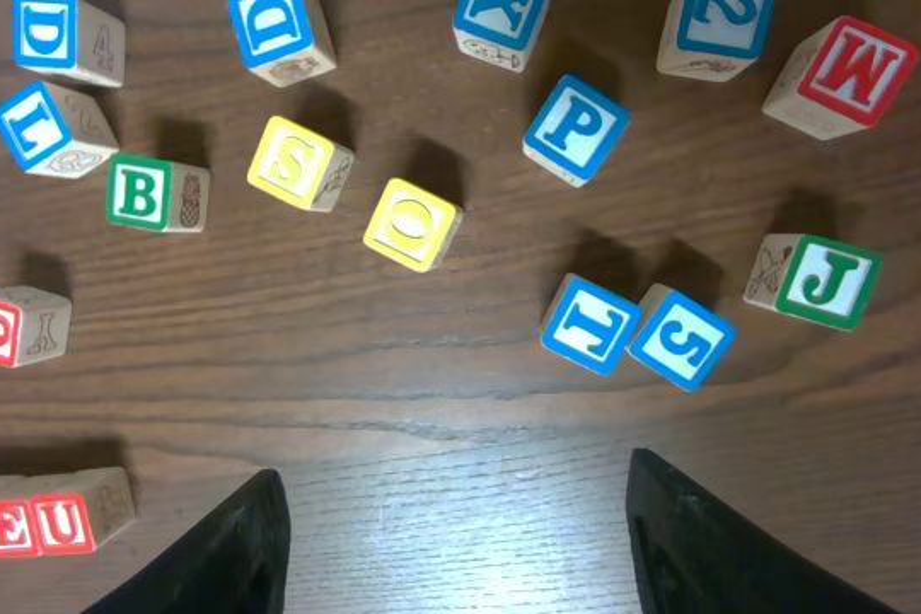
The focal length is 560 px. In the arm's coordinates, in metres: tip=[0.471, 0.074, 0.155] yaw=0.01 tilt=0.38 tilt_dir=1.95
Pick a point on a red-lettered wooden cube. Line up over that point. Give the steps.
Red-lettered wooden cube: pixel (850, 65)
Spot straight below the gripper: (494, 354)
Gap right in the image ≈ 0.125 m
Gap up in the image ≈ 0.111 m
Image right, in the arm's axes = (cos(yaw), sin(yaw)) = (cos(0.01), sin(0.01)) = (1.000, 0.010)
Image up, in the arm's axes = (-sin(yaw), cos(yaw)) = (-0.010, 1.000)
Move = gap right × image right + gap up × image up = 0.125 × (1.000, 0.010) + 0.111 × (-0.010, 1.000) = (0.124, 0.112) m
Target = tip + move = (0.471, 0.074) + (0.124, 0.112) = (0.595, 0.186) m
Distance to move = √(0.124² + 0.112²) = 0.167 m
Lined up before the move (within 0.02 m)? 0.167 ≥ 0.02, so no
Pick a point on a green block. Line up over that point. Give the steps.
Green block: pixel (824, 297)
Spot straight below the gripper: (494, 354)
Gap right in the image ≈ 0.122 m
Gap up in the image ≈ 0.030 m
Image right, in the arm's axes = (cos(yaw), sin(yaw)) = (cos(0.01), sin(0.01)) = (1.000, 0.010)
Image up, in the arm's axes = (-sin(yaw), cos(yaw)) = (-0.010, 1.000)
Move = gap right × image right + gap up × image up = 0.122 × (1.000, 0.010) + 0.030 × (-0.010, 1.000) = (0.122, 0.031) m
Target = tip + move = (0.471, 0.074) + (0.122, 0.031) = (0.593, 0.105) m
Distance to move = √(0.122² + 0.031²) = 0.126 m
Lined up before the move (within 0.02 m)? 0.126 ≥ 0.02, so no
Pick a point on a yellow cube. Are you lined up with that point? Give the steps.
Yellow cube: pixel (415, 220)
Spot straight below the gripper: (494, 354)
Gap right in the image ≈ -0.030 m
Gap up in the image ≈ 0.058 m
Image right, in the arm's axes = (cos(yaw), sin(yaw)) = (cos(0.01), sin(0.01)) = (1.000, 0.010)
Image up, in the arm's axes = (-sin(yaw), cos(yaw)) = (-0.010, 1.000)
Move = gap right × image right + gap up × image up = -0.030 × (1.000, 0.010) + 0.058 × (-0.010, 1.000) = (-0.031, 0.058) m
Target = tip + move = (0.471, 0.074) + (-0.031, 0.058) = (0.440, 0.132) m
Distance to move = √((-0.031)² + 0.058²) = 0.066 m
Lined up (within 0.02 m)? 0.066 ≥ 0.02, so no
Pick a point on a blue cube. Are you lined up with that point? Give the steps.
Blue cube: pixel (577, 128)
Spot straight below the gripper: (494, 354)
Gap right in the image ≈ 0.032 m
Gap up in the image ≈ 0.092 m
Image right, in the arm's axes = (cos(yaw), sin(yaw)) = (cos(0.01), sin(0.01)) = (1.000, 0.010)
Image up, in the arm's axes = (-sin(yaw), cos(yaw)) = (-0.010, 1.000)
Move = gap right × image right + gap up × image up = 0.032 × (1.000, 0.010) + 0.092 × (-0.010, 1.000) = (0.031, 0.092) m
Target = tip + move = (0.471, 0.074) + (0.031, 0.092) = (0.502, 0.166) m
Distance to move = √(0.031² + 0.092²) = 0.097 m
Lined up (within 0.02 m)? 0.097 ≥ 0.02, so no
